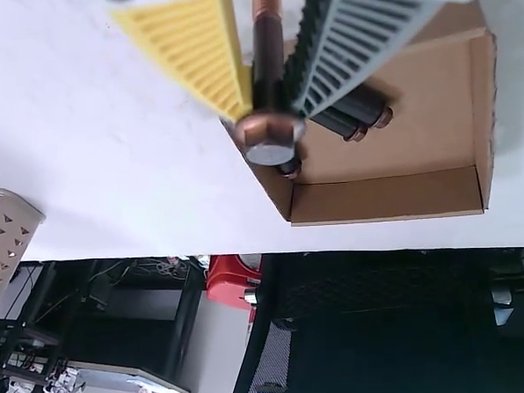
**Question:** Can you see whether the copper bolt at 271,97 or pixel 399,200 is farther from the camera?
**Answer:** Pixel 399,200.

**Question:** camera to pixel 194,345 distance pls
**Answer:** Around 74.0 inches.

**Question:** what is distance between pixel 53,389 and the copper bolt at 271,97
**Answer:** Around 67.9 inches.

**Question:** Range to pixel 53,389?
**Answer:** Around 57.7 inches.

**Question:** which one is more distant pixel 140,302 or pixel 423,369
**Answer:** Pixel 140,302.

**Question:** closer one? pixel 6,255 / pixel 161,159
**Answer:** Pixel 161,159.

